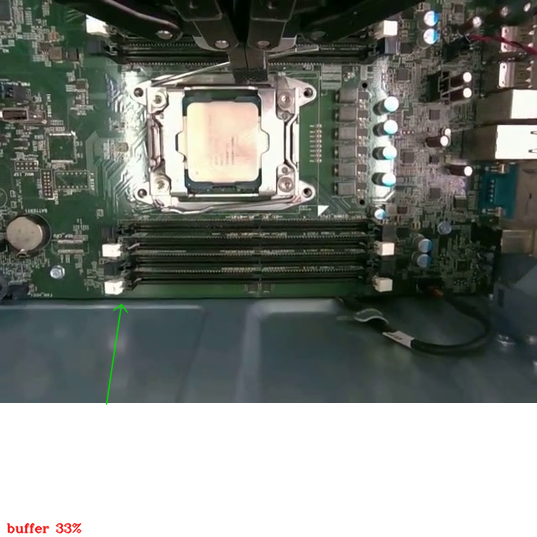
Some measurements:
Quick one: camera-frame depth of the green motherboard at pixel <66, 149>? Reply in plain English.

Depth: 0.187 m.

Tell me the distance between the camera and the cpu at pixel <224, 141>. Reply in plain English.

0.180 m from the camera.

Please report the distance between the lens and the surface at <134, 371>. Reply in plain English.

Roughly 0.132 m.

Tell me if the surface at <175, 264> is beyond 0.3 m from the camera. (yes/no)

no

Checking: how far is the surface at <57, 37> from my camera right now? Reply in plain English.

Estimated at 0.180 m.

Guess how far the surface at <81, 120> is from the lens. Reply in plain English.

Around 0.185 m.

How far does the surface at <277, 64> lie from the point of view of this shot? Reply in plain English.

Depth: 0.182 m.

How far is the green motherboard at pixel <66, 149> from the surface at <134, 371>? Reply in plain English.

Best guess: 0.127 m.

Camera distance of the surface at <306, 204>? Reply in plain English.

It's 0.193 m away.

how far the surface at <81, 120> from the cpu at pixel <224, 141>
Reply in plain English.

I'd say 0.082 m.

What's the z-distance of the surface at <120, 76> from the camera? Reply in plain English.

The depth is 0.183 m.

